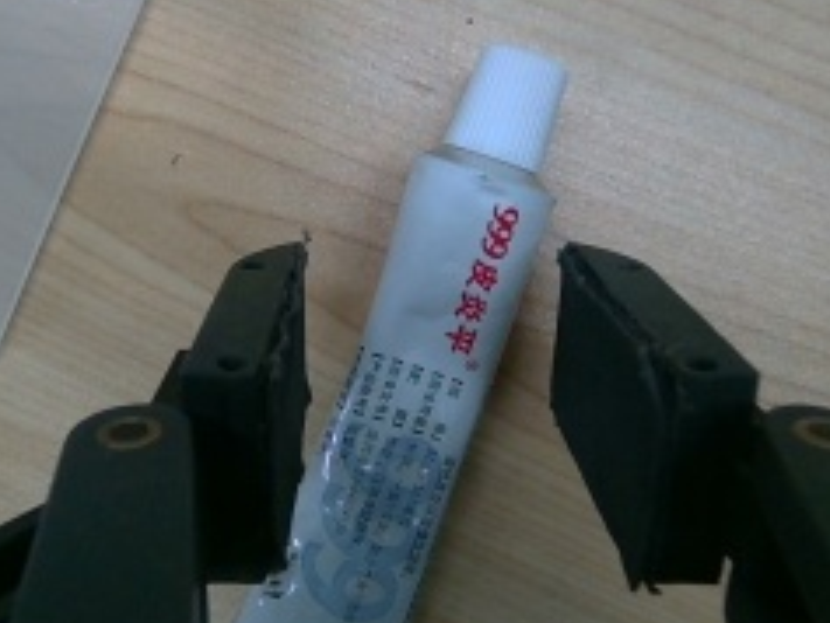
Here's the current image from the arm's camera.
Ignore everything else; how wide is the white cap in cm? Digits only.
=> 1.3
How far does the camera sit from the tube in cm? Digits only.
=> 10.9
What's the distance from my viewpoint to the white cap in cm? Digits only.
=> 11.3
